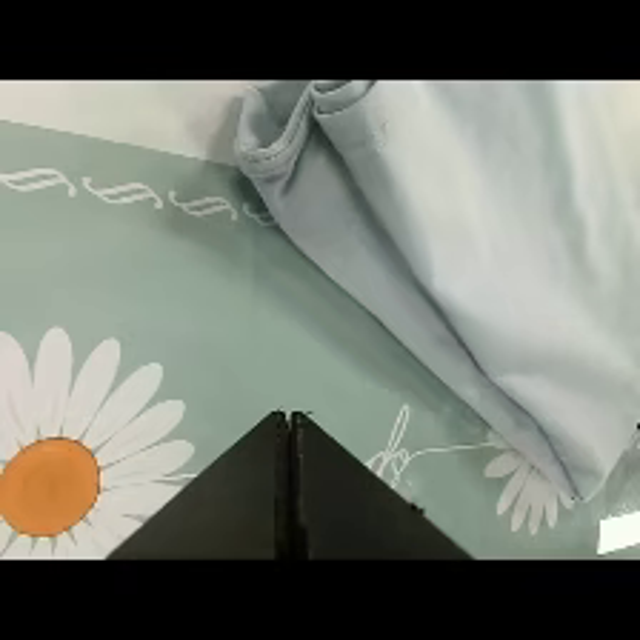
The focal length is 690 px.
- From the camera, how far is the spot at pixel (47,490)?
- 25.7 cm
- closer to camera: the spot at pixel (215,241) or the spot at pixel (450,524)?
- the spot at pixel (215,241)
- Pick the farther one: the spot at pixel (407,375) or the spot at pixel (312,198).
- the spot at pixel (407,375)
